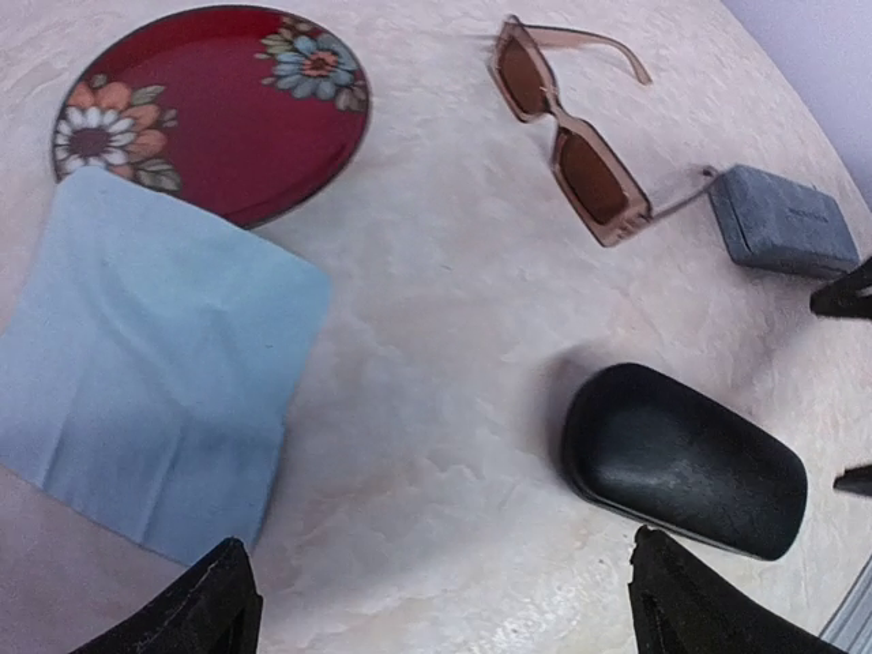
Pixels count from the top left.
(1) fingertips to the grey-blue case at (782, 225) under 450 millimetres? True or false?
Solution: True
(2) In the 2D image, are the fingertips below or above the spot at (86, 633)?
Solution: Above
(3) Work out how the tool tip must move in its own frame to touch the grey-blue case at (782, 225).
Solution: 229 millimetres right / 35 millimetres up / 198 millimetres forward
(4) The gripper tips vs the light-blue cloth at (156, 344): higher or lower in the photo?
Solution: Lower
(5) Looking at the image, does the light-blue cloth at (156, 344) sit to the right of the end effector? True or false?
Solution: False
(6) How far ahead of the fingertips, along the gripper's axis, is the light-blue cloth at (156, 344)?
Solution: 84 millimetres
